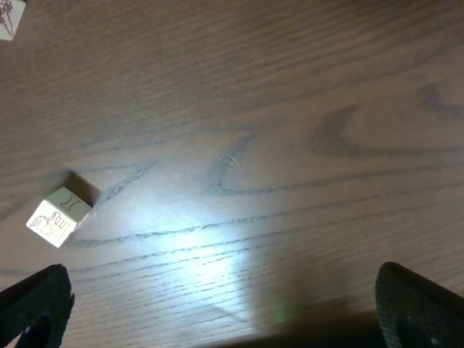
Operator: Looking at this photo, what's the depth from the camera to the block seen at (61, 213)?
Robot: Its depth is about 235 mm.
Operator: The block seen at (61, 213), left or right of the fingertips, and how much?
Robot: 119 mm left to line up with the block seen at (61, 213).
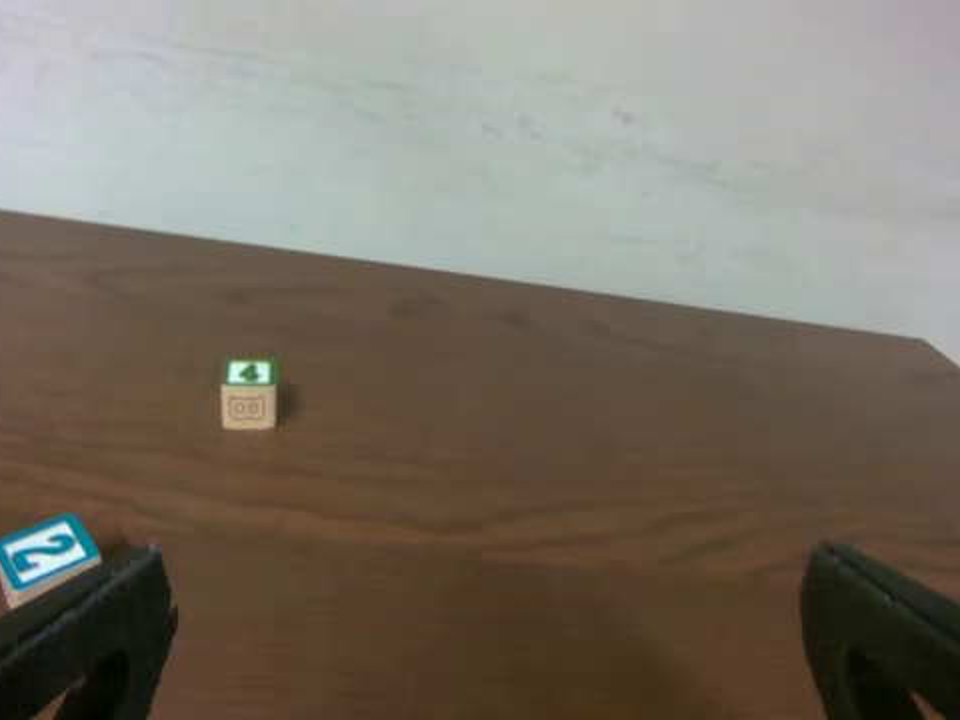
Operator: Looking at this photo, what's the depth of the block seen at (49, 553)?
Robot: Its depth is about 247 mm.
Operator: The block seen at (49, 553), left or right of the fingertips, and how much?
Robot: 165 mm left to line up with the block seen at (49, 553).
